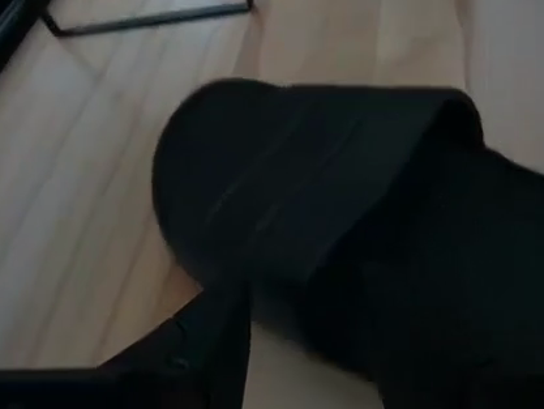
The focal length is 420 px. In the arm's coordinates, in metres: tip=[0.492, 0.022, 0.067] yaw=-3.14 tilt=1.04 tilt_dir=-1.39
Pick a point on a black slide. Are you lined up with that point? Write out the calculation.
Black slide: at (470, 280)
Going straight down, the gripper lands at: (345, 368)
Error right in the image ≈ 0.046 m
Error up in the image ≈ 0.014 m
Image right, in the arm's axes = (cos(yaw), sin(yaw)) = (cos(-3.14), sin(-3.14)) = (-1.000, -0.002)
Image up, in the arm's axes = (-sin(yaw), cos(yaw)) = (0.002, -1.000)
Move = error right * image right + error up * image up = 0.046 * (-1.000, -0.002) + 0.014 * (0.002, -1.000) = (-0.046, -0.014) m
Target = tip + move = (0.492, 0.022) + (-0.046, -0.014) = (0.446, 0.008) m
Distance to move = sqrt((-0.046)^2 + (-0.014)^2) = 0.048 m
Lined up (within 0.02 m)? 0.048 >= 0.02, so no
